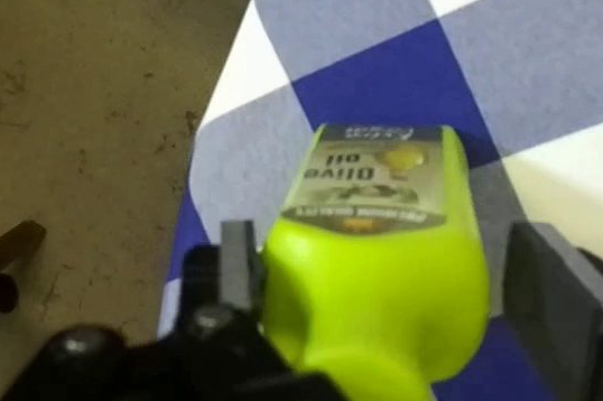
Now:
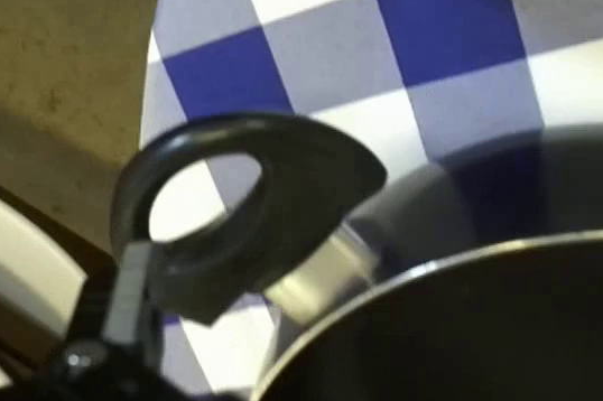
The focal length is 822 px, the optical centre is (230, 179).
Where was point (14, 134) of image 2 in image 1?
hidden
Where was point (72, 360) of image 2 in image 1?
on the gripper
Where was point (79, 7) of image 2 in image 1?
[144, 240]
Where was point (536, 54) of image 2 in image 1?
out of view
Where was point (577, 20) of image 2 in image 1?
out of view
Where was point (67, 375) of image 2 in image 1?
on the gripper
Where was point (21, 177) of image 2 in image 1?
out of view
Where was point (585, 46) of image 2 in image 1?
out of view
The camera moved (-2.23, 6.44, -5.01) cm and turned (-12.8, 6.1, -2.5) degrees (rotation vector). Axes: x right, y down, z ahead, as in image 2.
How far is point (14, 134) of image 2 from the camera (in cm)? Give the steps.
Same point in image 1: hidden, so can't triangulate
Depth by eye ≈ 120.9 cm
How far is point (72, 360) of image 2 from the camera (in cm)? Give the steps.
Same point in image 1: it moves with the camera, so can't triangulate
Depth by eye ≈ 11.4 cm
